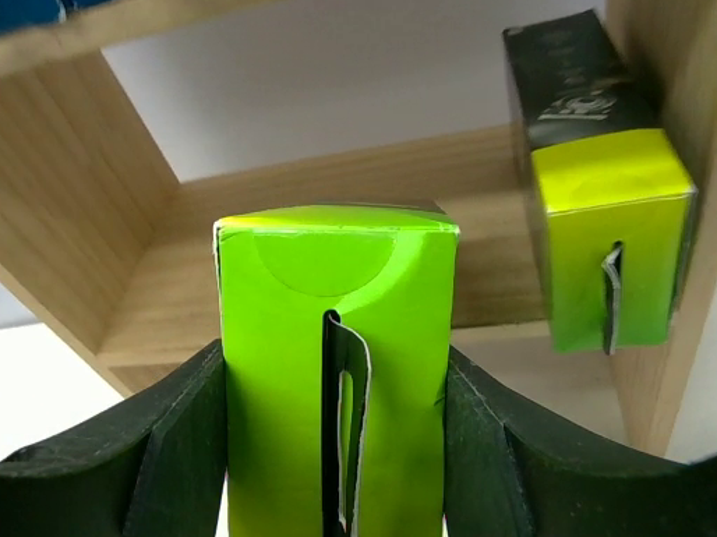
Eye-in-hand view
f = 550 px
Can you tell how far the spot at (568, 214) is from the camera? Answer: 222 mm
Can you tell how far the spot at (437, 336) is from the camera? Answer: 117 mm
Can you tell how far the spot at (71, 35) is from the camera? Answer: 206 mm
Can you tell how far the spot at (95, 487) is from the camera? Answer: 62 mm
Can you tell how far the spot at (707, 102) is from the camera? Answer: 223 mm
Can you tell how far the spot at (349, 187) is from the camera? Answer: 439 mm
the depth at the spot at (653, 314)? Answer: 253 mm
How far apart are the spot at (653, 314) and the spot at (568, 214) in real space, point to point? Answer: 73 mm
